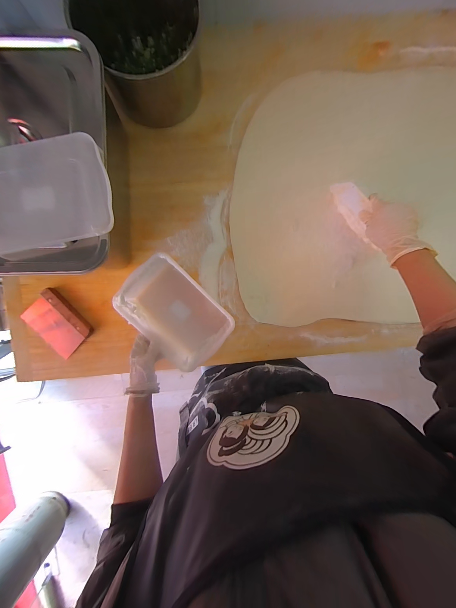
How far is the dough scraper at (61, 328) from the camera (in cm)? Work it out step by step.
Endpoints: (34, 301), (80, 345)
Actual size ≈ 14.5 cm
Size in pixels = √((80 − 34)² + (345 − 301)²) = 64 px
Focal length ≈ 220 px
Distance = focal length × actual size / size in pixels = 220 × 14.5 / 64 = 49.8 cm
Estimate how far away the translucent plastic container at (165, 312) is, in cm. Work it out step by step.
Endpoints: (132, 271), (216, 352)
Actual size ≈ 25.9 cm
Size in pixels = √((216 − 132)² + (352 − 271)²) = 117 px
Distance = focal length × actual size / size in pixels = 220 × 25.9 / 117 = 48.7 cm
